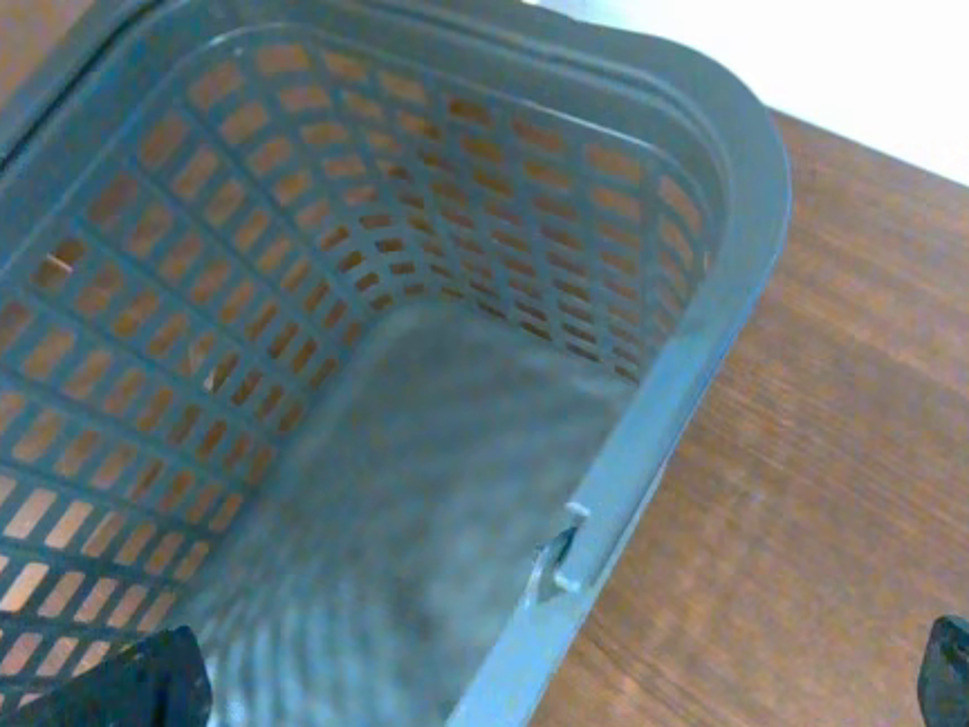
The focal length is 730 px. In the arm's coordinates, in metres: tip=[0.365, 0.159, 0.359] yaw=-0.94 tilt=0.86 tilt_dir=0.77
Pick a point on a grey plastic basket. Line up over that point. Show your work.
Grey plastic basket: pixel (290, 339)
Where the gripper would land: (670, 700)
Offset right in the picture ≈ -0.230 m
Offset up in the picture ≈ 0.214 m
Picture right, in the arm's axes = (cos(yaw), sin(yaw)) = (cos(-0.94), sin(-0.94)) = (0.590, -0.808)
Picture up, in the arm's axes = (-sin(yaw), cos(yaw)) = (0.808, 0.590)
Move = offset right × picture right + offset up × picture up = -0.230 × (0.590, -0.808) + 0.214 × (0.808, 0.590) = (0.037, 0.312) m
New position = tip + move = (0.365, 0.159) + (0.037, 0.312) = (0.402, 0.471) m
Length of the move = √(0.037² + 0.312²) = 0.314 m
Lined up already (within 0.02 m)? 0.314 ≥ 0.02, so no
